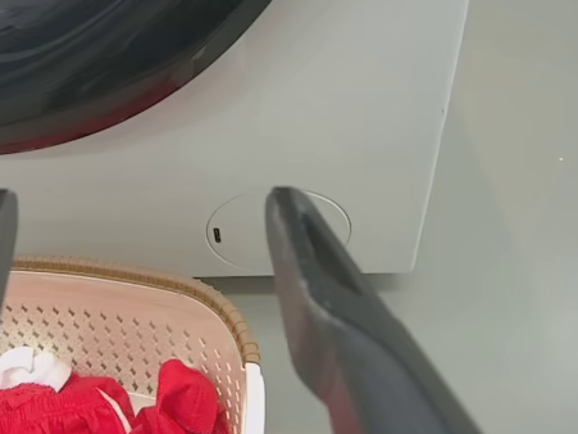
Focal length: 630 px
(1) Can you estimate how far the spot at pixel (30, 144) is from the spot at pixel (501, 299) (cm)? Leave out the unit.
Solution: 40
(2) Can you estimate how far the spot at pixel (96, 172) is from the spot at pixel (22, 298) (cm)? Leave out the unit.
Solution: 11
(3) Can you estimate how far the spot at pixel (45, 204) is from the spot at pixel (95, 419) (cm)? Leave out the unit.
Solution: 16
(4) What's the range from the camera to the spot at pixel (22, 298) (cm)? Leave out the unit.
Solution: 43
